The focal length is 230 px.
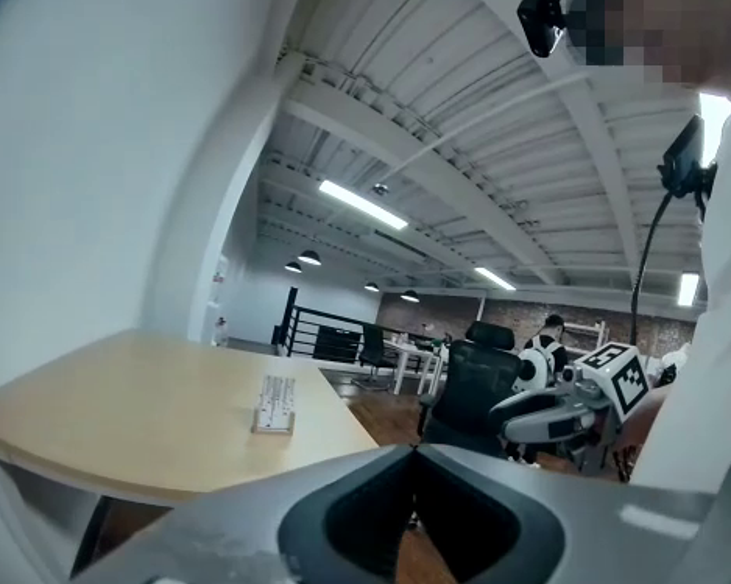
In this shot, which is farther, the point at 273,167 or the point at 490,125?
the point at 273,167

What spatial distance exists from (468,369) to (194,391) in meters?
1.444

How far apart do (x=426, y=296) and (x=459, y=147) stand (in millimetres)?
3221

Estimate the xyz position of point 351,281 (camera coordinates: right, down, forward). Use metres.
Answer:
(-0.297, -0.232, 4.999)

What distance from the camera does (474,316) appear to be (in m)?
4.835

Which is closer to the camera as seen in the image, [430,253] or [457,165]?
[457,165]

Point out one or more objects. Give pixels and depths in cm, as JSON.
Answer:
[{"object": "card holder", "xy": [275, 404], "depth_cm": 54.3}]

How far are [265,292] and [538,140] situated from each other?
4.954 m

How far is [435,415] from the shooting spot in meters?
1.417

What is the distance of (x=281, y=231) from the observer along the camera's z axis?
494.4 centimetres

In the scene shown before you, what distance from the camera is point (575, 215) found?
8.104 feet

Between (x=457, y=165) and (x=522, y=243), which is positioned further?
(x=522, y=243)

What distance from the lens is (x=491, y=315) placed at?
4.814 metres

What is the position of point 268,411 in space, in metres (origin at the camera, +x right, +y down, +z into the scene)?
(-0.248, 0.290, 0.530)

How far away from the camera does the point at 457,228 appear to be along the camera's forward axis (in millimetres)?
3932

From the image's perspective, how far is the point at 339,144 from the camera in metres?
2.820

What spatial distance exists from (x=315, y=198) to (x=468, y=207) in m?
2.516

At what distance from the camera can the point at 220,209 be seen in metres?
1.416
